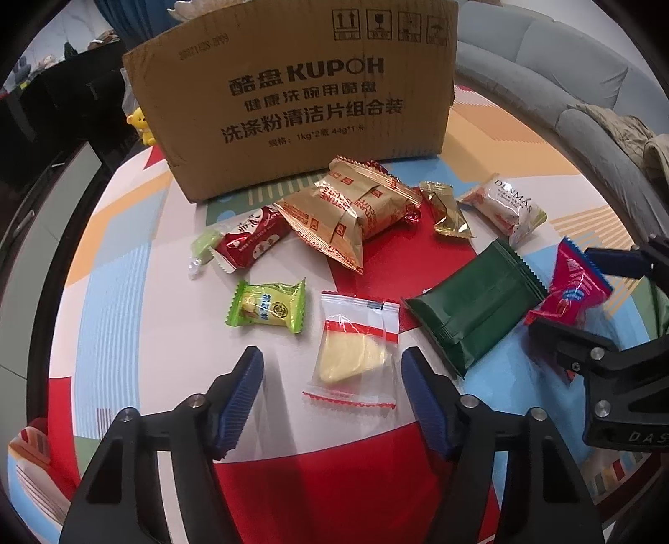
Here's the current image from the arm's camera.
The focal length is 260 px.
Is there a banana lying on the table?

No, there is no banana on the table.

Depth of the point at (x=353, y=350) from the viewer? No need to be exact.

119 millimeters

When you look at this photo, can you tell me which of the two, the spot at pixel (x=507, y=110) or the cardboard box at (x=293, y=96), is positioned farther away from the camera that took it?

the spot at pixel (x=507, y=110)

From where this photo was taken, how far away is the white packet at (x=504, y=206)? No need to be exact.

141 millimeters

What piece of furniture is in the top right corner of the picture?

It is a grey sofa.

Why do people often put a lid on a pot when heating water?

A lid traps heat, so the water boils sooner.

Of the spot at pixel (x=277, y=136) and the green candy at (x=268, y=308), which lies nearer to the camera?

the green candy at (x=268, y=308)

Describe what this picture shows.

Several wrapped snacks and sweets lie on a round, colourfully patterned table in front of a cardboard box, with black gripper jaws reaching in and a grey sofa behind.

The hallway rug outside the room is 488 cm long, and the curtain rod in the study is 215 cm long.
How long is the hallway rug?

488 cm

